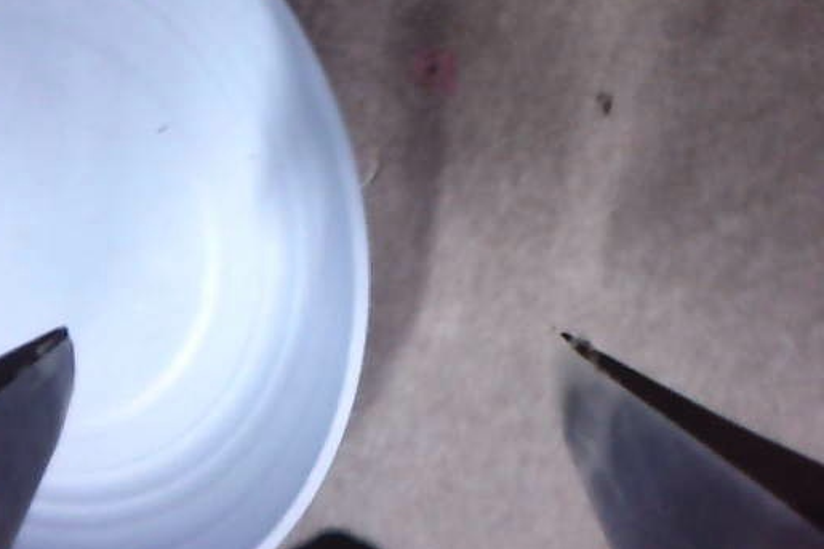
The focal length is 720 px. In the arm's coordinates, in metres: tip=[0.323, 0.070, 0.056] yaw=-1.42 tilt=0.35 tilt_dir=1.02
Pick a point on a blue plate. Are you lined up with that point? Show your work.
Blue plate: at (39, 196)
Going straight down, the gripper lands at: (351, 314)
Gap right in the image ~ -0.091 m
Gap up in the image ~ 0.019 m
Image right, in the arm's axes = (cos(yaw), sin(yaw)) = (cos(-1.42), sin(-1.42)) = (0.150, -0.989)
Image up, in the arm's axes = (-sin(yaw), cos(yaw)) = (0.989, 0.150)
Move = gap right * image right + gap up * image up = -0.091 * (0.150, -0.989) + 0.019 * (0.989, 0.150) = (0.005, 0.093) m
Goal = tip + move = (0.323, 0.070) + (0.005, 0.093) = (0.328, 0.163) m
Length of the move = sqrt(0.005**2 + 0.093**2) = 0.093 m
Lined up (within 0.02 m)? 0.093 >= 0.02, so no
